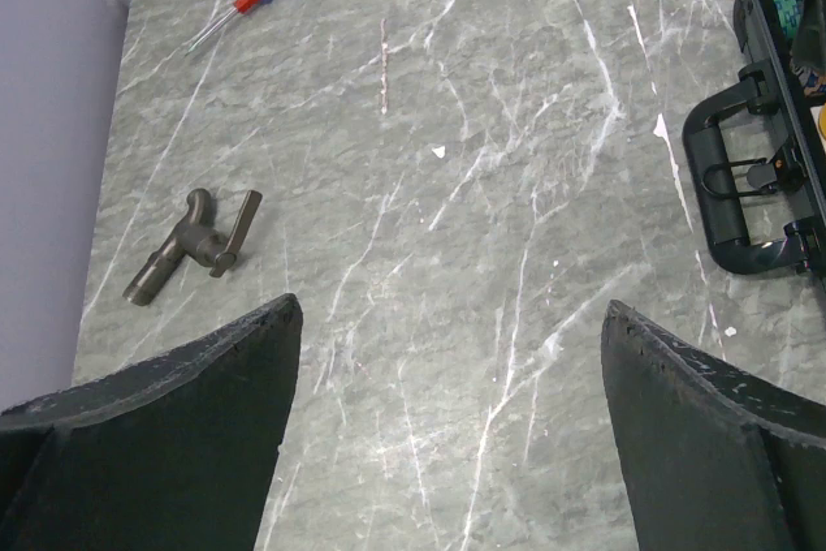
### For alignment with the black handle seen at (746,258), what lateral step should the arm take (mm)?
Right 185 mm.

### What is the forward (approach-axis) distance from the jaw tips to the black handle seen at (746,258) (mm)?
148 mm.

